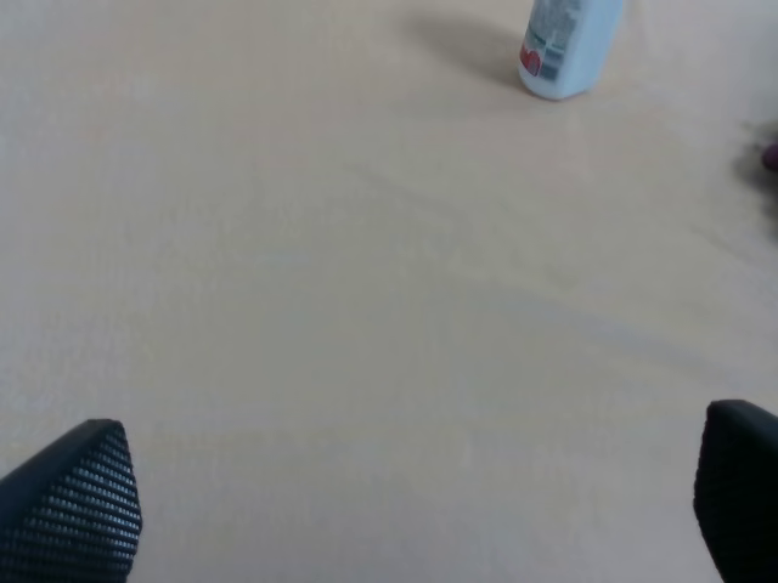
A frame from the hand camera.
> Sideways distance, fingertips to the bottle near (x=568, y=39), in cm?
11.7 cm right
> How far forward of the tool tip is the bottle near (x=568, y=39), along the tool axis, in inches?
Approximately 16.4 in
